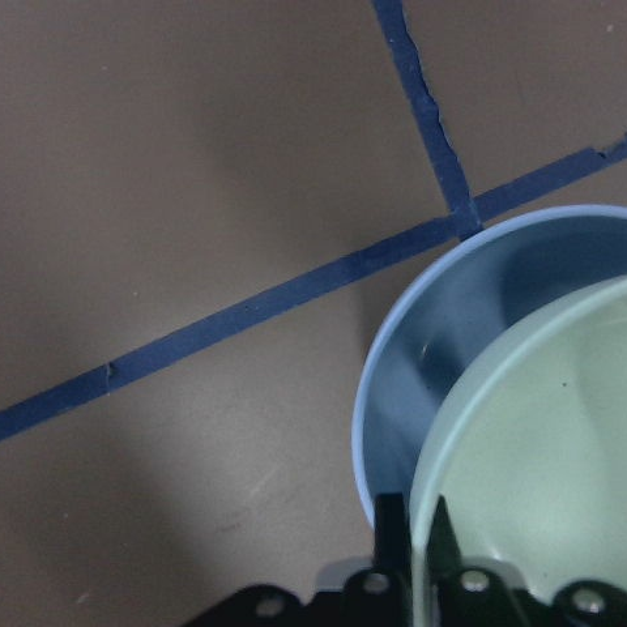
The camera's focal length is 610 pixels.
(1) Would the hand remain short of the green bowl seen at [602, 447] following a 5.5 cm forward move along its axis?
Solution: No
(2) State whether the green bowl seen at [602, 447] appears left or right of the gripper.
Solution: right
